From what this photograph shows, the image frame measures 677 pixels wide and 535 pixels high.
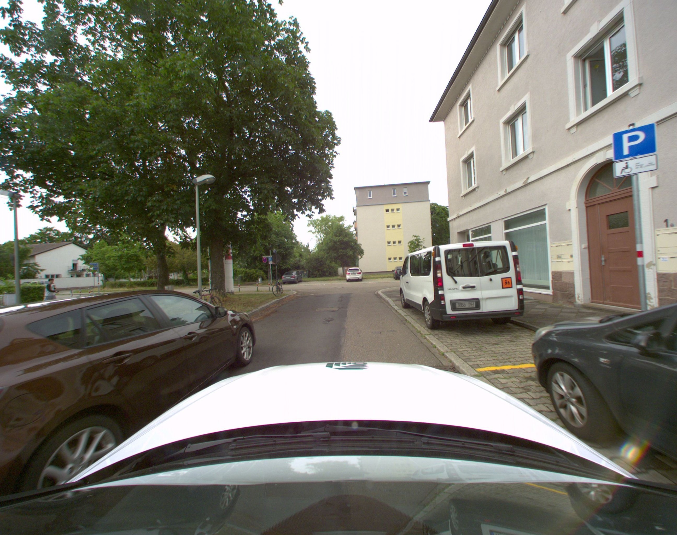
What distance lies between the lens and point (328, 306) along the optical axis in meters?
10.4

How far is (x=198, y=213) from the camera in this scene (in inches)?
390

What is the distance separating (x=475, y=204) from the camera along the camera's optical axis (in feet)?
37.9

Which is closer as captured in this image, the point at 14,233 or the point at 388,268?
the point at 14,233

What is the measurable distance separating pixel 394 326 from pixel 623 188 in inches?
234

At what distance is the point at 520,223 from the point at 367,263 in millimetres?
34582

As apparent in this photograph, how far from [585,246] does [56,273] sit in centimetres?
7076

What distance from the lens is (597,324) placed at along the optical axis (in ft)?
6.76

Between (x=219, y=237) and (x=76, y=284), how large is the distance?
54.6m

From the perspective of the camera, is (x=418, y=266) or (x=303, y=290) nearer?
(x=418, y=266)

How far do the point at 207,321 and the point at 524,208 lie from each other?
32.0 feet

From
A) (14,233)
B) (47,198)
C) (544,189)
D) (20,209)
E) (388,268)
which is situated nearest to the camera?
(544,189)

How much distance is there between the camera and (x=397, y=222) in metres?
43.3

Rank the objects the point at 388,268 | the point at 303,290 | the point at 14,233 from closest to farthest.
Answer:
the point at 14,233 < the point at 303,290 < the point at 388,268

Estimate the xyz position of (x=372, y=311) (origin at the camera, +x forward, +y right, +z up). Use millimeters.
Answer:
(8927, 1039, -1588)

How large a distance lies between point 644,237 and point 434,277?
4.17m

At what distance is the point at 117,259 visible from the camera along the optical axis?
32.8 meters

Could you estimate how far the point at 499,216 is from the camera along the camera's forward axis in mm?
9904

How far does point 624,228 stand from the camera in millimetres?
5646

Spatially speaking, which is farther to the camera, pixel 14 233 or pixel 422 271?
pixel 14 233

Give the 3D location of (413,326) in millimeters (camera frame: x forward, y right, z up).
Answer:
(6609, 1834, -1548)

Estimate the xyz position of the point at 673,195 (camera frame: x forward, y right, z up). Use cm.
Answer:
(461, 601, 126)

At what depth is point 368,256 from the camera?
43.9 metres
